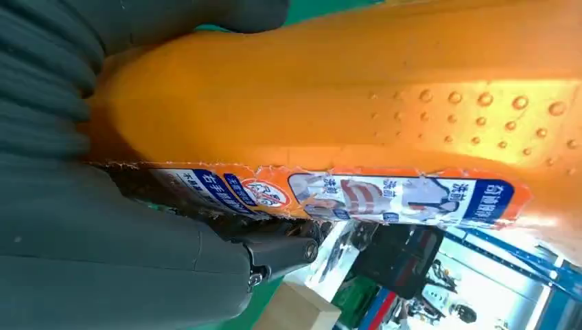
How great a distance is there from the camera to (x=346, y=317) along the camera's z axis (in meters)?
2.053

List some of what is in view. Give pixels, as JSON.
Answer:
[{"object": "bottle", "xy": [357, 111]}]
